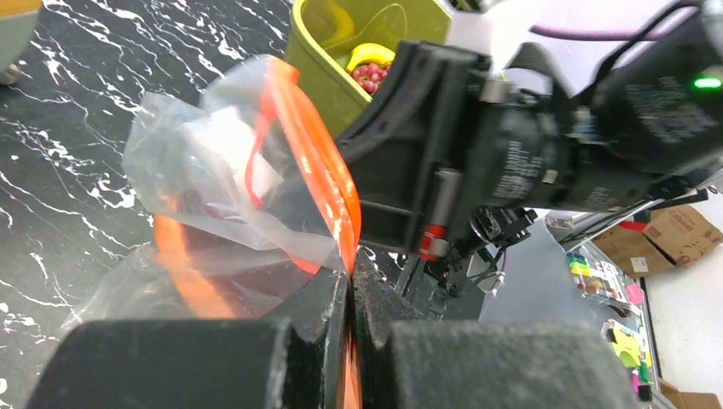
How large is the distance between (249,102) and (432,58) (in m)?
0.08

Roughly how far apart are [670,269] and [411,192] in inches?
132.16

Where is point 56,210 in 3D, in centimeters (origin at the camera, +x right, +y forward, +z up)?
(-28.3, 34.5, -0.2)

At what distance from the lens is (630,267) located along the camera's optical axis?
269.9 cm

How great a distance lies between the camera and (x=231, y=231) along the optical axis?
4.89 inches

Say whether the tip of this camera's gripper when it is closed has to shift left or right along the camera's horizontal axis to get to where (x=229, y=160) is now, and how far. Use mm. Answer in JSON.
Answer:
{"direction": "left", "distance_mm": 40}

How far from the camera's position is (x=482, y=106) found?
157 millimetres

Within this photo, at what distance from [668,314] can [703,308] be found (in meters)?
0.21

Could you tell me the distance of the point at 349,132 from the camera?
0.20 metres

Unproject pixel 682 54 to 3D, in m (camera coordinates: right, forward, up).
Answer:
(0.122, 0.136, 0.057)

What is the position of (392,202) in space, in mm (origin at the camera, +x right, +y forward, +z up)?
(19, 188, 3)

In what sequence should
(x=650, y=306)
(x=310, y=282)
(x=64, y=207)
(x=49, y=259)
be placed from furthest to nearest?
(x=650, y=306) > (x=64, y=207) > (x=49, y=259) > (x=310, y=282)

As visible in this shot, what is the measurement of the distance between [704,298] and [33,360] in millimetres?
3253

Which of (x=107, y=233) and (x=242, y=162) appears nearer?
(x=242, y=162)

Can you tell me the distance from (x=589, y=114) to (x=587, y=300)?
28.24 inches

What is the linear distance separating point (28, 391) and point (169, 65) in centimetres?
40.0

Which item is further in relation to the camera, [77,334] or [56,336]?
[56,336]

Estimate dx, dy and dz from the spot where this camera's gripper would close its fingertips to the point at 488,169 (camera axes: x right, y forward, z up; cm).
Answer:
(6.4, 2.2, 3.7)

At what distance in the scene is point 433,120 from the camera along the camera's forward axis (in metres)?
0.16

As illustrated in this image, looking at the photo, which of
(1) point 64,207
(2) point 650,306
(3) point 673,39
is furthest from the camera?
(2) point 650,306

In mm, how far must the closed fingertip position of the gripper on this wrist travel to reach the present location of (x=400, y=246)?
52

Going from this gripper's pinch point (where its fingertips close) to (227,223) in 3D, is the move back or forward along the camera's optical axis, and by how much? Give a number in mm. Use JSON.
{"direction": "back", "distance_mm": 25}

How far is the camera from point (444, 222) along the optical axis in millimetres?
182

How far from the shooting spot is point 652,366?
2.429 ft

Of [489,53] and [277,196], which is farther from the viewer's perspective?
[489,53]

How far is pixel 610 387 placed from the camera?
30mm

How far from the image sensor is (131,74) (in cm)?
46.0
